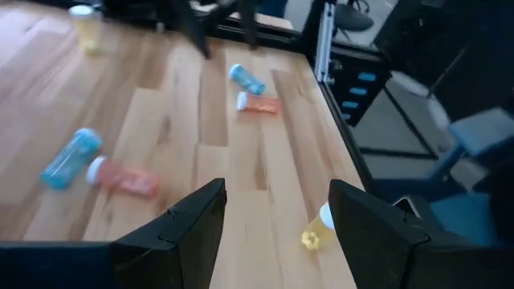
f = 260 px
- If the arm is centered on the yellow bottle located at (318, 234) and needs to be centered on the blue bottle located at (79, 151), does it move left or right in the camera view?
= left
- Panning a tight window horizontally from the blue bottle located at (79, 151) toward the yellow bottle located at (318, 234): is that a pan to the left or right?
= right
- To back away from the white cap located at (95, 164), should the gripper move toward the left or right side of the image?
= right
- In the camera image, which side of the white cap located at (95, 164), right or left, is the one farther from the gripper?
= left
